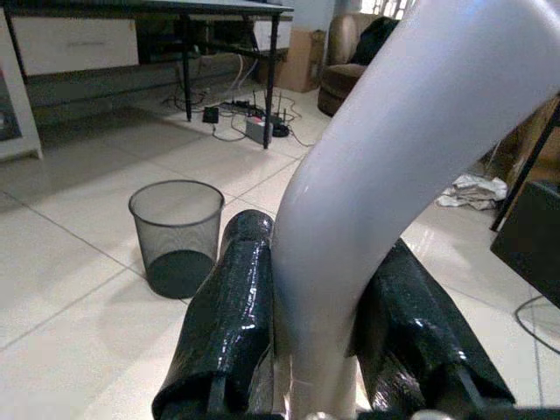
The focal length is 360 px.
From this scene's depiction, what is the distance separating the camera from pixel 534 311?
99.9 cm

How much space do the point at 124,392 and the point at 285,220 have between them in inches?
31.07

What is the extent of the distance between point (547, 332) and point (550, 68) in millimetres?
1138

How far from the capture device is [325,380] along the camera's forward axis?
0.075 m

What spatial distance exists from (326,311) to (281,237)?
1.6cm

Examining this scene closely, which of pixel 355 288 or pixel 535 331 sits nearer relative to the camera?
pixel 355 288

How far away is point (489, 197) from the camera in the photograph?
4.750 ft

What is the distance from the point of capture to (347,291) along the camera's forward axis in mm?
64

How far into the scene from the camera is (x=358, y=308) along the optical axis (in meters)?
0.068

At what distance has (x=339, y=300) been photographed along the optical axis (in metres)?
0.065

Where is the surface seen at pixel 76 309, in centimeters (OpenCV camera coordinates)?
(-48.8, 24.8, 84.8)

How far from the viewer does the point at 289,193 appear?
0.224 ft

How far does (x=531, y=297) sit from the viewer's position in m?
1.044

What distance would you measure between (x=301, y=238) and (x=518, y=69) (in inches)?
2.56

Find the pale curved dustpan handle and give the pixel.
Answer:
(393, 157)

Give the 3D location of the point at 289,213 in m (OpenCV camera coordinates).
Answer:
(0.002, 0.001, 0.066)

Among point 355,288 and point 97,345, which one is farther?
point 97,345
